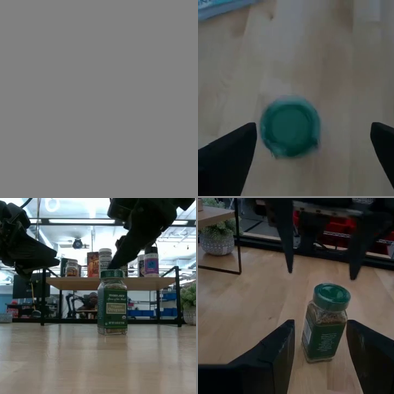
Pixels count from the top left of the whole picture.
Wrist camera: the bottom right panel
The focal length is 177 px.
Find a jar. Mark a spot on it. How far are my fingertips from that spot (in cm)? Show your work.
Where the fingertips would meet: at (321, 328), depth ≈ 11.0 cm
Jar: at (324, 323), depth ≈ 20.0 cm
Ahead = object depth - fingertip depth = 20.0 - 11.0 = 9.0 cm
Right of the fingertips ≈ 1.2 cm
Down from the fingertips ≈ 1.0 cm
Straight-line distance = √(ahead² + right² + down²) = √(9.0² + 1.2² + 1.0²) = 9.1 cm
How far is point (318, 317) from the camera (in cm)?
19.9
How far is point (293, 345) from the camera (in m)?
0.10
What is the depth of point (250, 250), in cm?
58.0
